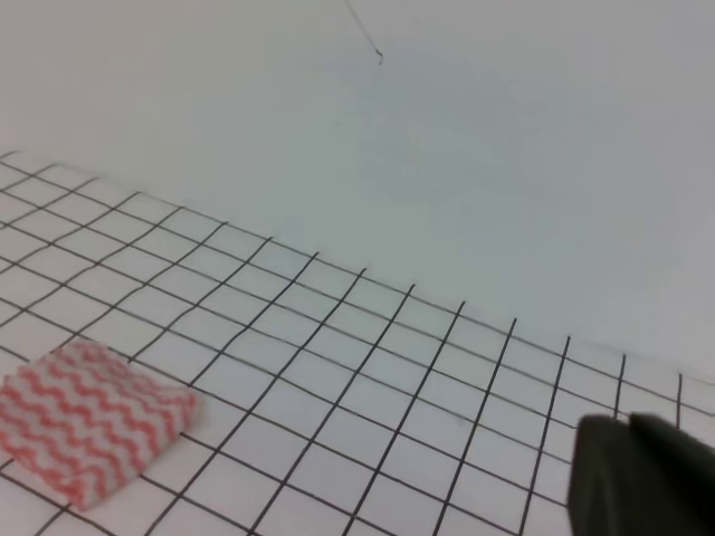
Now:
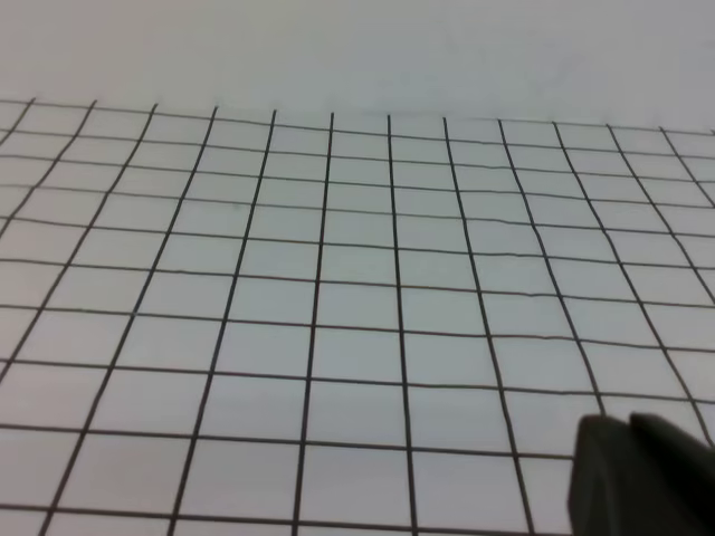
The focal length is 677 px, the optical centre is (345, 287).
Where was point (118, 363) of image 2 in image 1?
out of view
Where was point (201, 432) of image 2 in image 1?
out of view
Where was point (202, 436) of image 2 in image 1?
out of view
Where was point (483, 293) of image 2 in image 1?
out of view
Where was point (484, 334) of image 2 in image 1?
out of view
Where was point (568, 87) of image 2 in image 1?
out of view
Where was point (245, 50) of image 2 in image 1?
[497, 272]
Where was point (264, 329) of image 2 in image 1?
out of view
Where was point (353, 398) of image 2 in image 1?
out of view
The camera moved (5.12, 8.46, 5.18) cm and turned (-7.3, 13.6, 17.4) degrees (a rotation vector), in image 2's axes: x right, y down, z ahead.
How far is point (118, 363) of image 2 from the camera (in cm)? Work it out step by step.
In image 1: out of view, so can't triangulate
Depth ~ 35.7 cm
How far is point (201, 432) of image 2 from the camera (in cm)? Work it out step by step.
In image 1: out of view, so can't triangulate
Depth ~ 32.6 cm
